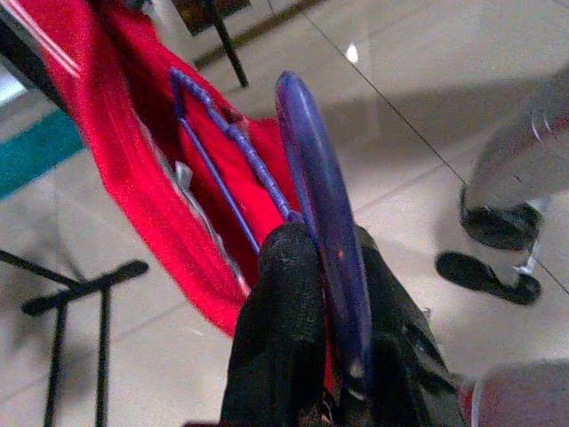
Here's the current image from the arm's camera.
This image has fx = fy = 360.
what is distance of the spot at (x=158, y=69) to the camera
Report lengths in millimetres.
183 mm
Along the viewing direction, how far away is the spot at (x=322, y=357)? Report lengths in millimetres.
61 mm
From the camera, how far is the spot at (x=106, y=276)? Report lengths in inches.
37.1 in
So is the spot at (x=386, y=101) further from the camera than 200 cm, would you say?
no
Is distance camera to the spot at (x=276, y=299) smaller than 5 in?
yes
